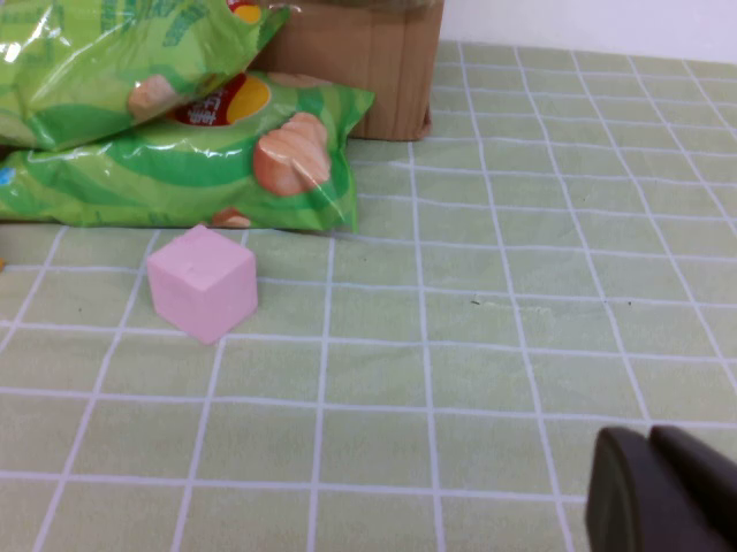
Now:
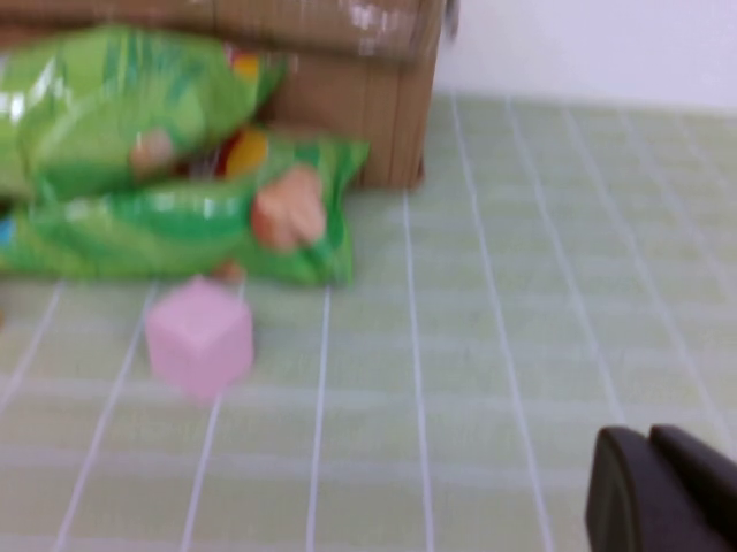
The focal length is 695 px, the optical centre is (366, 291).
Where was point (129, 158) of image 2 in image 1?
[128, 103]
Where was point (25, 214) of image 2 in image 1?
[24, 160]
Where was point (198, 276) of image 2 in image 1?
[200, 222]
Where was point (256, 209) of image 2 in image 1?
[258, 154]
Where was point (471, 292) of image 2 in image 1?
[477, 240]
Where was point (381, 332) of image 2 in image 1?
[386, 279]
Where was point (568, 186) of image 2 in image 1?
[576, 136]
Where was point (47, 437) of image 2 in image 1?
[51, 379]
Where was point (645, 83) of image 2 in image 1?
[656, 33]
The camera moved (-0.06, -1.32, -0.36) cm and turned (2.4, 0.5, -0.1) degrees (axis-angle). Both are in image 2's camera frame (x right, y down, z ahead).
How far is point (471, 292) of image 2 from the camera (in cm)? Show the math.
Same point in image 1: (477, 240)
Lens distortion: small
Corrected for the turn = (477, 240) rotated by (-2.4, -0.5, 0.1) degrees = (471, 269)
Shift in y = 269 - 292 = -23 px
Pixels from centre = 269 - 291 = -22 px
Depth = (focal length * move down - pixels from centre * move ahead) / shift = (695 * (-1.32) - (-22) * (-0.36)) / (-23) = (-917.4 - 7.92) / (-23) = -925.32 / (-23) = 40.2 cm
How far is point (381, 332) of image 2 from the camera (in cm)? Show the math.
Same point in image 1: (386, 279)
Lens distortion: small
Corrected for the turn = (386, 279) rotated by (-2.4, -0.5, 0.1) degrees = (380, 308)
Shift in y = 308 - 332 = -24 px
Pixels from centre = 308 - 291 = 17 px
Depth = (focal length * move down - pixels from centre * move ahead) / shift = (695 * (-1.32) - 17 * (-0.36)) / (-24) = (-917.4 - (-6.12)) / (-24) = -911.28 / (-24) = 38.0 cm
